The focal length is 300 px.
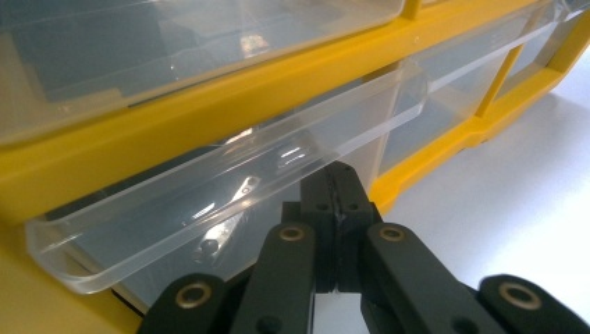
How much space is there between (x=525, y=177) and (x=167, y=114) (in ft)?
0.79

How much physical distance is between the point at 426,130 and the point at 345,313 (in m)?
0.11

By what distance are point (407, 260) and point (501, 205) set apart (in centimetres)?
17.2

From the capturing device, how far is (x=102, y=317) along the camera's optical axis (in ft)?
0.26

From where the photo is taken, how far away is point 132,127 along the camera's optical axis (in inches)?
2.47

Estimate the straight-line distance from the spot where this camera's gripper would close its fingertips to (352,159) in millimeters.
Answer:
20

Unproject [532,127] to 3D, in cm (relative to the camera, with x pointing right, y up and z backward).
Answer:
(19.8, 3.3, -25.0)

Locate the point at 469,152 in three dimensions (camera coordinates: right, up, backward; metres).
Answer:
(0.132, 0.011, -0.227)

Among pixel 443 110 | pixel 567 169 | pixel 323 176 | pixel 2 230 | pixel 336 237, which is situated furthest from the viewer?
pixel 567 169

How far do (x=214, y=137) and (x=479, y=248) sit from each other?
16.8 cm

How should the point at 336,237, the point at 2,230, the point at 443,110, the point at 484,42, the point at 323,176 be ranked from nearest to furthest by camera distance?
the point at 2,230 → the point at 336,237 → the point at 323,176 → the point at 484,42 → the point at 443,110

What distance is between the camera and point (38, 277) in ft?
0.20

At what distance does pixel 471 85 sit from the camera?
0.593ft

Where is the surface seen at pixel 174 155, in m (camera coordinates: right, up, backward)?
(-0.028, 0.003, -0.071)

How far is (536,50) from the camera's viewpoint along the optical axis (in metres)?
0.23

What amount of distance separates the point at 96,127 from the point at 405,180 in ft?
0.52

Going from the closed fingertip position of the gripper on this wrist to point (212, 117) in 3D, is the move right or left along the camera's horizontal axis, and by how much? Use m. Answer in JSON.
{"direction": "left", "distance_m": 0.029}

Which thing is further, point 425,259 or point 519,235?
point 519,235

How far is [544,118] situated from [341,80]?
26.1 centimetres

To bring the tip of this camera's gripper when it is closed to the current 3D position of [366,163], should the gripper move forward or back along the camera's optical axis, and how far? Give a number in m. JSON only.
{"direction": "forward", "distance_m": 0.022}

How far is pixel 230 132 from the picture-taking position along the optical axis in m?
0.08

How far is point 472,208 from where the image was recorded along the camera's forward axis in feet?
0.63

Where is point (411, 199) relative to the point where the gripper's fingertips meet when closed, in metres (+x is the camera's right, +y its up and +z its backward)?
(0.066, -0.014, -0.082)

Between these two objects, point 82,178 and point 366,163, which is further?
point 366,163

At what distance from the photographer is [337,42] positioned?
0.290ft

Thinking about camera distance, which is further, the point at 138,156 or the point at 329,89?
the point at 329,89

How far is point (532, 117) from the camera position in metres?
0.26
